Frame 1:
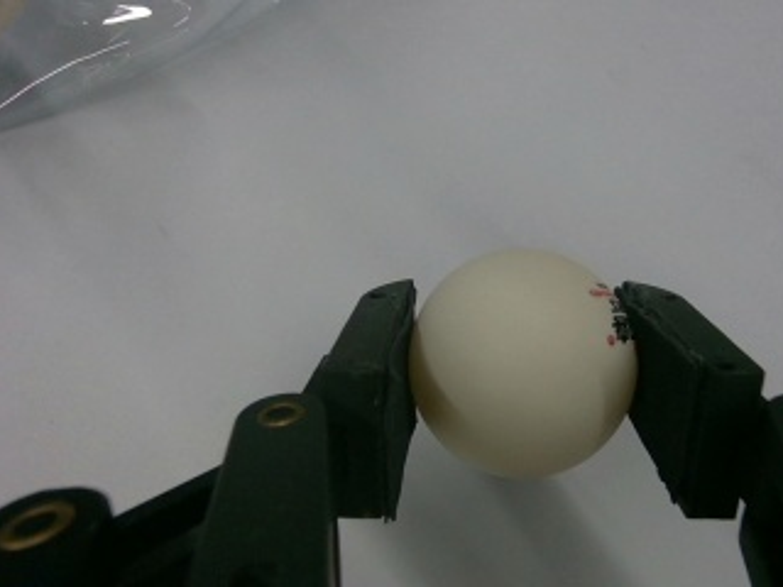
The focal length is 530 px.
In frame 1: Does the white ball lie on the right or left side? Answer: right
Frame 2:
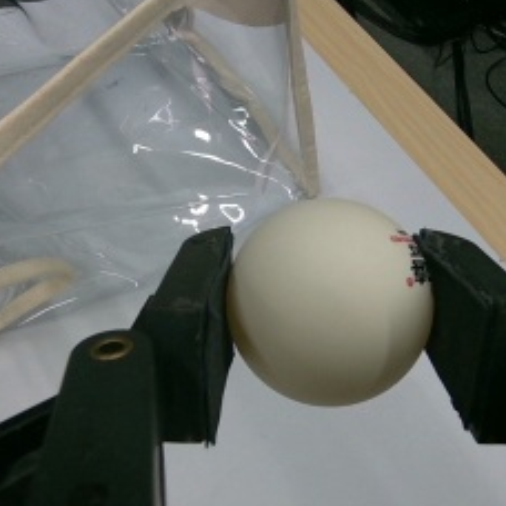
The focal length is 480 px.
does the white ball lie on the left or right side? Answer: right
